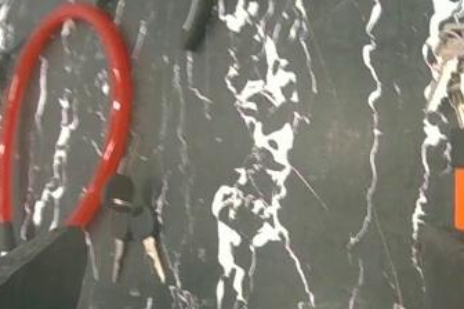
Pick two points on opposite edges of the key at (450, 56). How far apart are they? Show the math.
Real size ≈ 4.0 cm
Edge pixels: (432, 111), (462, 23)
Apparent size = sqrt((462 - 432)^2 + (111 - 23)^2) = 93 px
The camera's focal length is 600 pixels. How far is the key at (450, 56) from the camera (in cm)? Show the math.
Distance from the camera = focal length * real size / apparent size = 600 * 4.0 / 93 = 25.8 cm
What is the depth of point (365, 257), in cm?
28.7
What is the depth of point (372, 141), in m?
0.289
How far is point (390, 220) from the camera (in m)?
0.280
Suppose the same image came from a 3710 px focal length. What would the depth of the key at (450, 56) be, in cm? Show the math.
Distance from the camera = focal length * real size / apparent size = 3710 * 4.0 / 93 = 159.6 cm
